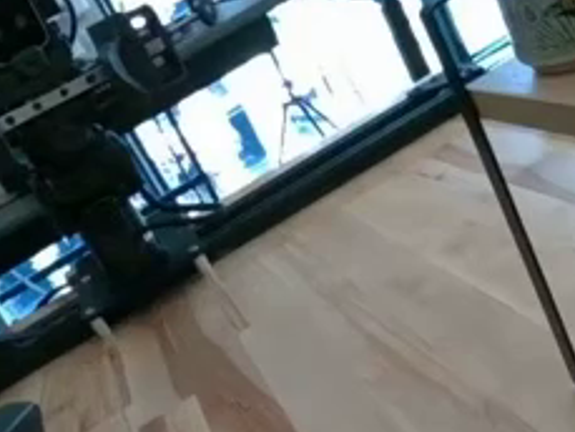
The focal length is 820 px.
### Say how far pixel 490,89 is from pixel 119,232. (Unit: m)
I'd say 0.490m.

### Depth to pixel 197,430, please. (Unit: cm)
It's roughly 48.9cm from the lens.

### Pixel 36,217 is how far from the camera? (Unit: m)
Maybe 1.120m.

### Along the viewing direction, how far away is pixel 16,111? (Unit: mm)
I'd estimate 555mm.

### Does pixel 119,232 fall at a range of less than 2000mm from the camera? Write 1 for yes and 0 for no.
1

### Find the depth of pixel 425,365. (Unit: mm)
432mm from the camera.

